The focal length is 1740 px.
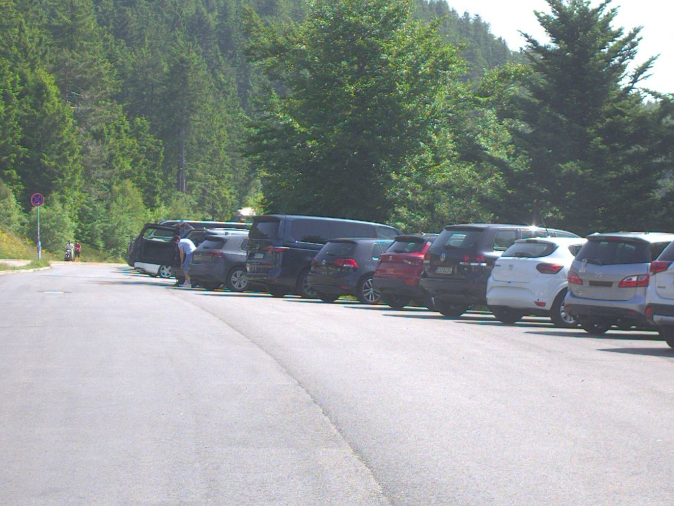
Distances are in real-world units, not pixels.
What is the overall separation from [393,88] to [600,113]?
9203 millimetres

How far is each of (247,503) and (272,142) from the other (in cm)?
5079

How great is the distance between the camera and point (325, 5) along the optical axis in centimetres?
5267

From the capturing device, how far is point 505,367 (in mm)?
18539

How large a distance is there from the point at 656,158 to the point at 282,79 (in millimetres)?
21782

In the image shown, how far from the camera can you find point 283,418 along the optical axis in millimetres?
13095

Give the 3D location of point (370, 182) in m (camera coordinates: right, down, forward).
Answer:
(0.98, -2.01, 50.36)

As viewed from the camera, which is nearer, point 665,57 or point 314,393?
point 314,393

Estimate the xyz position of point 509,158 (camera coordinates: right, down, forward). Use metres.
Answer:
(4.24, -2.31, 42.96)

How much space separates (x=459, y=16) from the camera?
52354mm

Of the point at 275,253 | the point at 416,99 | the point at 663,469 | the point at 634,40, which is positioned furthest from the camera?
the point at 416,99

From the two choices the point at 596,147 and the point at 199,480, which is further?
the point at 596,147

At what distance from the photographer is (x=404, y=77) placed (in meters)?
49.5

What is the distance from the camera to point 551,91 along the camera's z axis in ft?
141

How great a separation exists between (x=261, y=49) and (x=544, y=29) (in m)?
18.3

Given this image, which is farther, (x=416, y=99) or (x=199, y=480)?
(x=416, y=99)

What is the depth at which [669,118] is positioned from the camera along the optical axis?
41878 millimetres

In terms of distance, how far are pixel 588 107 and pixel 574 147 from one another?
1555 millimetres

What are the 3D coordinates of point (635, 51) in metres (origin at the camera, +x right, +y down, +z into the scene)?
(7.25, -4.87, 42.47)

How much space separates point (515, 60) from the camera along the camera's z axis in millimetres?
51491

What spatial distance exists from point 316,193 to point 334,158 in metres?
2.40

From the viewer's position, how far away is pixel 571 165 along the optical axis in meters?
49.1

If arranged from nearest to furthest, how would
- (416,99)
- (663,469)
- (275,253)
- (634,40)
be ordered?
1. (663,469)
2. (275,253)
3. (634,40)
4. (416,99)
